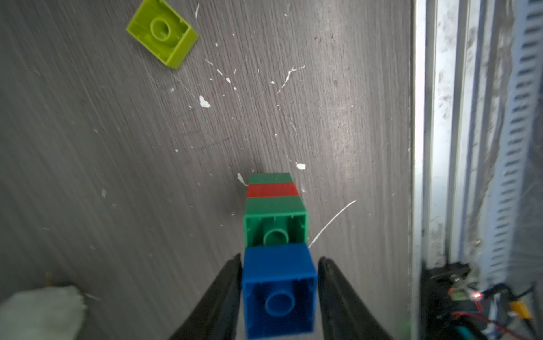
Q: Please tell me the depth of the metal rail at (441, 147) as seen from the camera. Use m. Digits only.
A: 0.199
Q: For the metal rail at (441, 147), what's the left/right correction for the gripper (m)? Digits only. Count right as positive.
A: 0.173
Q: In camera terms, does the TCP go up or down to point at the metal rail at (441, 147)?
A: up
